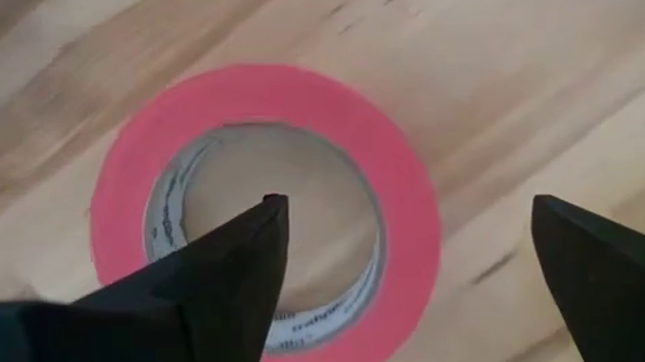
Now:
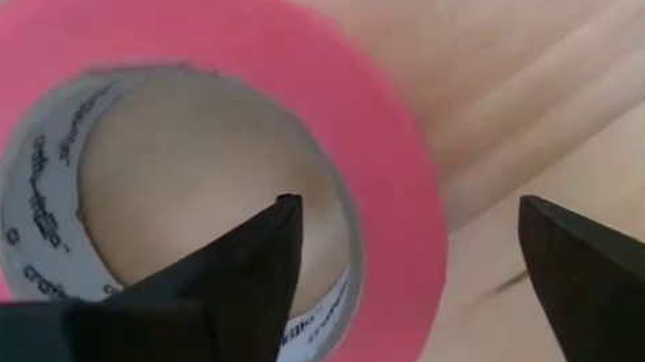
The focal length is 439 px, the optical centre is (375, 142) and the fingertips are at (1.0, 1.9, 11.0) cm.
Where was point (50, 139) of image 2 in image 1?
[181, 170]
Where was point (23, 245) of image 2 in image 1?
[157, 239]
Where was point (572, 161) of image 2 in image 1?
[525, 187]
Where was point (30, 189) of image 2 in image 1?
[165, 202]
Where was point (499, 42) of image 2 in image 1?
[475, 109]
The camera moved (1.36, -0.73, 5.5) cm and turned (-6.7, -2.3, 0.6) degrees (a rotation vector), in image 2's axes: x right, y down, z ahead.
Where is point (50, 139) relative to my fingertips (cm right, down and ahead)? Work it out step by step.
Match in image 1: (181, 170)
Lens distortion: small
Without the rotation = (181, 170) rotated by (6.7, 2.3, -0.6) degrees = (202, 120)
Disparity in x = 202 - 50 = 152 px
Pixels from centre = 202 - 375 = -173 px
Depth = (focal length · move right - pixels from centre · move ahead) / disparity = (439 · 1.36 - (-173) · 5.5) / 152 = (597.04 - (-951.5)) / 152 = 1548.54 / 152 = 10.2 cm
Right of the camera = (x - centre x) · depth / focal length = (50 - 375) · 10.2 / 439 = -7.6 cm
Down from the camera = (y - centre y) · depth / focal length = (139 - 142) · 10.2 / 439 = -0.1 cm
Offset = (right, down, depth) - fingertips = (-7.6, -0.1, 10.2) - (1.0, 1.9, 11.0) = (-8.6, -2.0, -0.8) cm
Between the fingers? no
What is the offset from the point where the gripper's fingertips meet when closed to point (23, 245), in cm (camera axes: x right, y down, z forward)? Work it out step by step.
Match in image 1: (157, 239)
Lens distortion: small
Without the rotation = (157, 239) rotated by (6.7, 2.3, -0.6) degrees = (183, 187)
Disparity in x = 183 - 23 = 160 px
Pixels from centre = 183 - 375 = -192 px
Depth = (focal length · move right - pixels from centre · move ahead) / disparity = (439 · 1.36 - (-192) · 5.5) / 160 = (597.04 - (-1056)) / 160 = 1653.04 / 160 = 10.3 cm
Right of the camera ≈ -8.4 cm
Down from the camera ≈ 2.5 cm
Offset = (right, down, depth) - fingertips = (-8.4, 2.5, 10.3) - (1.0, 1.9, 11.0) = (-9.4, 0.6, -0.7) cm
Between the fingers? no
